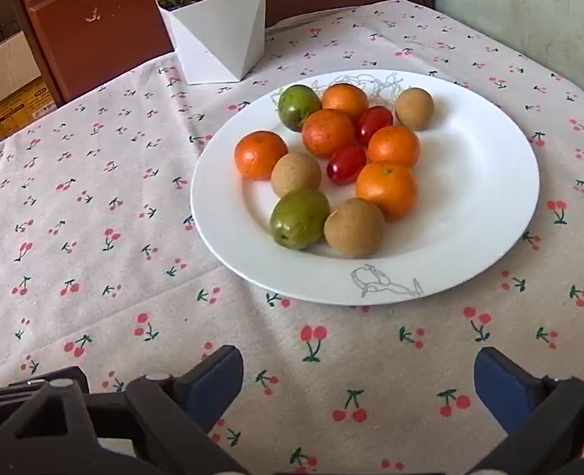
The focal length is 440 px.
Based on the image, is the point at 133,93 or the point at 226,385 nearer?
the point at 226,385

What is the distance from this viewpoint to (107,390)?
19.4 cm

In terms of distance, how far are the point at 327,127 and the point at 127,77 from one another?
268mm

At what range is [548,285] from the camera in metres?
0.190

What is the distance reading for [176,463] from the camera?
63 mm

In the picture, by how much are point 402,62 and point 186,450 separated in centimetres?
35.2

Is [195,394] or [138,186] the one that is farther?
[138,186]

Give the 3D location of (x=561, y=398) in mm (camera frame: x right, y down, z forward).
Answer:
(52, 32, 72)

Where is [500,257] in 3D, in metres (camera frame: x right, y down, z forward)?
(0.095, 0.009, 0.187)

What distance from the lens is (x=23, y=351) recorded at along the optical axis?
0.708 ft

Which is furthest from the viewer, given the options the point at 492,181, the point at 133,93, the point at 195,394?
the point at 133,93

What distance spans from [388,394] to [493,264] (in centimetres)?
8.6

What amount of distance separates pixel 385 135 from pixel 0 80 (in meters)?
0.508

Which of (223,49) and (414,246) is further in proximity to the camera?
(223,49)

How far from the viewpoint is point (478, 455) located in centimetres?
14.9

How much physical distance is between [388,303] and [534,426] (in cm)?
12.0

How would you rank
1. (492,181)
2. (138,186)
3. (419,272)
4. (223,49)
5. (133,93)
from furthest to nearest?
(133,93)
(223,49)
(138,186)
(492,181)
(419,272)

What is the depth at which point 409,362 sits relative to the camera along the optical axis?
0.591 feet

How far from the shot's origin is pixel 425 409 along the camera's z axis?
0.545 feet

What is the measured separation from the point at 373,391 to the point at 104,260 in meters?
0.175

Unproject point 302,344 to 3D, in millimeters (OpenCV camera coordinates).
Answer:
(4, 48, 194)

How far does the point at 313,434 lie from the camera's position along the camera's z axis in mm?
168

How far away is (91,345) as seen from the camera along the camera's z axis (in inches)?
8.37
